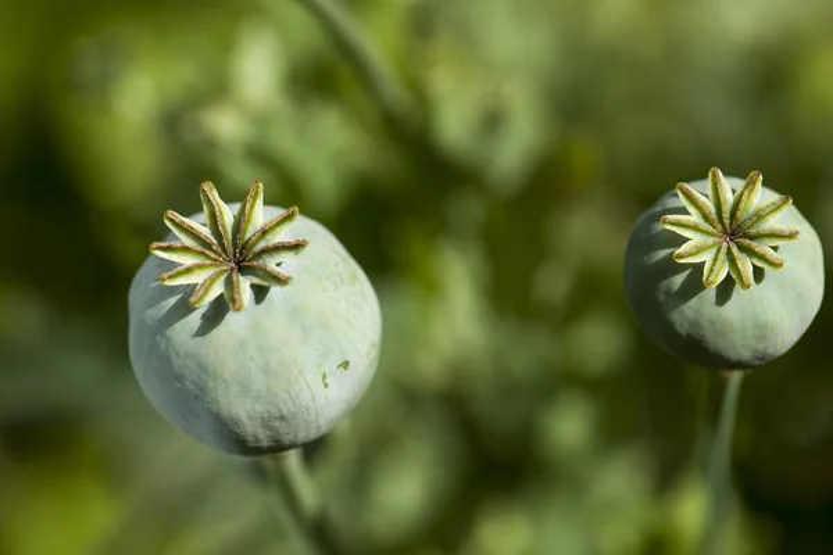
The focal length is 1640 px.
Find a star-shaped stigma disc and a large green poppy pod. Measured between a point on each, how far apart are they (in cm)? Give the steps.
Star-shaped stigma disc: pixel (228, 249), depth ~ 24.4 cm
Large green poppy pod: pixel (251, 326), depth ~ 24.2 cm
Difference in the image plane ~ 1.2 cm
Depth difference = 24.4 - 24.2 = 0.2 cm
Straight-line distance = sqrt(difference in the image plane**2 + depth difference**2) = sqrt(1.2**2 + 0.2**2) = 1.2 cm
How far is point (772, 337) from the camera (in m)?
0.257
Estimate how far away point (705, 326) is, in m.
0.255
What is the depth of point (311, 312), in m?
0.246
